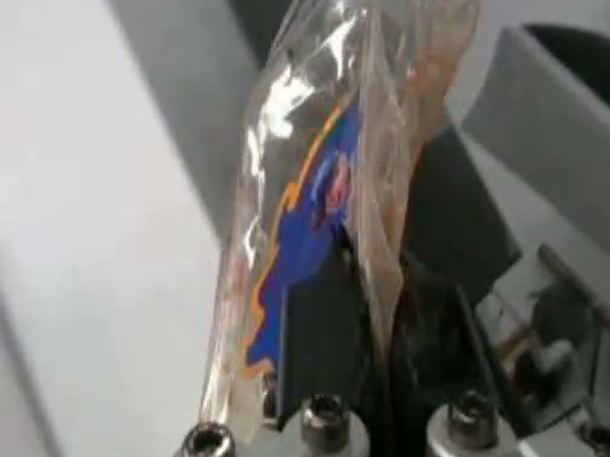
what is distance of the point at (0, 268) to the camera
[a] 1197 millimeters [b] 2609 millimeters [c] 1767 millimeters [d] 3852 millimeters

a

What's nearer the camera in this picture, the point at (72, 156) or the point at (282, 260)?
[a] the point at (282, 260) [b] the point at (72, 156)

a

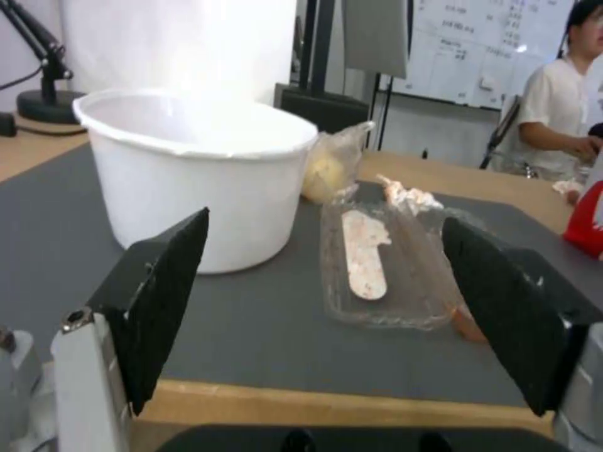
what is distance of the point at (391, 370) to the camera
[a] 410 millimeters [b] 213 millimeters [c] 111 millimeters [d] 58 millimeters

b

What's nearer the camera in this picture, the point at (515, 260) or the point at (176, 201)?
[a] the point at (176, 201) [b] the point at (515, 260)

b

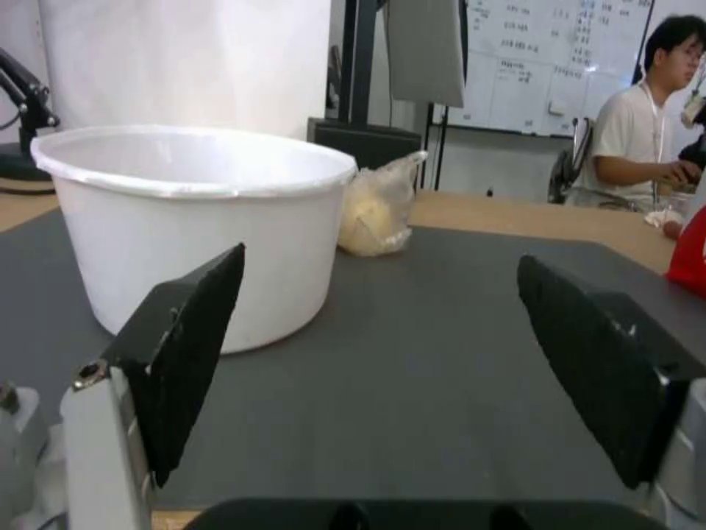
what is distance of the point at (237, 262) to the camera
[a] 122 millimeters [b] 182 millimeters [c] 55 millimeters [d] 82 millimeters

a

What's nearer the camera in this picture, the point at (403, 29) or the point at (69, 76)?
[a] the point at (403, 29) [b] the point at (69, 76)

b

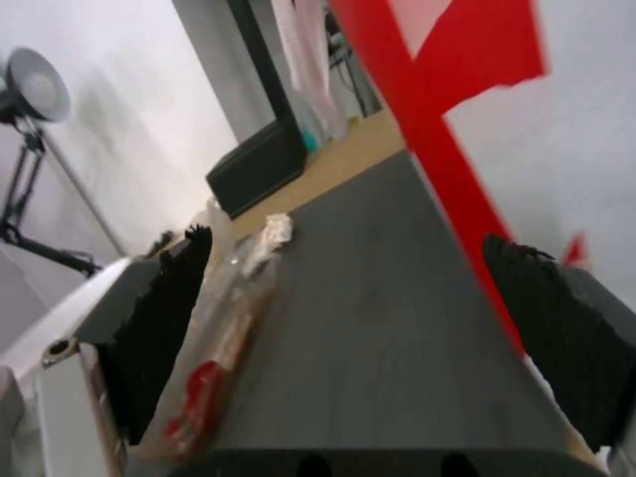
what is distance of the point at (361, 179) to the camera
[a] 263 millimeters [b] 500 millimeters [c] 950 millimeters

b

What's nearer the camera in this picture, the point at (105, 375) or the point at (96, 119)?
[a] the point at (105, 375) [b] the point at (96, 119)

a

